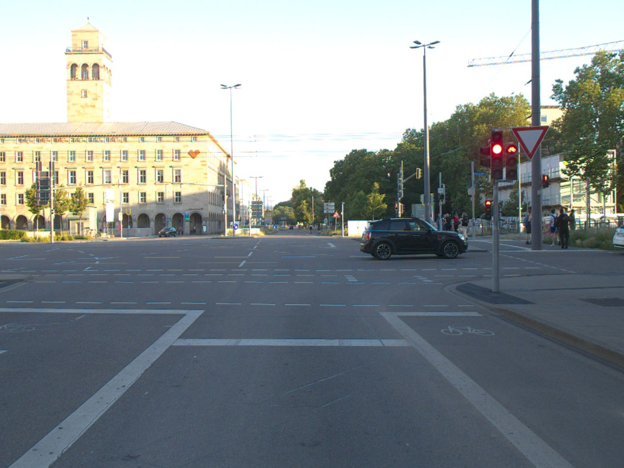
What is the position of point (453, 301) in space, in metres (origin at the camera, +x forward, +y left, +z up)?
(13.92, -2.99, -1.35)

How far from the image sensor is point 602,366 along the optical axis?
7.50 m

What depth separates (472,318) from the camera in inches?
440

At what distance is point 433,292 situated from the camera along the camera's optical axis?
15648 mm

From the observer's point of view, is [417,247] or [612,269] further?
[417,247]

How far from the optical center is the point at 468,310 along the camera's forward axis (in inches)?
488

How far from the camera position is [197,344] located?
346 inches

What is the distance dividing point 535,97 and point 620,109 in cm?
5674

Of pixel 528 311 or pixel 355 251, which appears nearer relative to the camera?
pixel 528 311

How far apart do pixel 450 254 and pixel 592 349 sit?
695 inches

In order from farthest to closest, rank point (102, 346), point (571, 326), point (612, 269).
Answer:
point (612, 269), point (571, 326), point (102, 346)

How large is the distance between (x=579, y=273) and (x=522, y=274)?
5.50 feet

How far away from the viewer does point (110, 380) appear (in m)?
6.69

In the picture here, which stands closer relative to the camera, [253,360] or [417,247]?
[253,360]

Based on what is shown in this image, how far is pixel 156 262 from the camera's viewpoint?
25.0 m

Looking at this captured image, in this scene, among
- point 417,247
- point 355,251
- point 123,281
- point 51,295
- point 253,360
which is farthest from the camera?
point 355,251

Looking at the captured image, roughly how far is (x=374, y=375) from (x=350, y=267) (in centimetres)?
1540

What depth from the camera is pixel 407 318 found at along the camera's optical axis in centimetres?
1130

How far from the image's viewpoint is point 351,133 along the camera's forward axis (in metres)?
41.6

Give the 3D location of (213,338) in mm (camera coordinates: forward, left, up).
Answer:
(9168, 1382, -1400)

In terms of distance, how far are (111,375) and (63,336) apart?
8.96 ft

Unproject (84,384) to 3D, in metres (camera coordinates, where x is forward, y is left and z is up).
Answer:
(6.56, 2.28, -1.44)

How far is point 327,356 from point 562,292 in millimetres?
8784
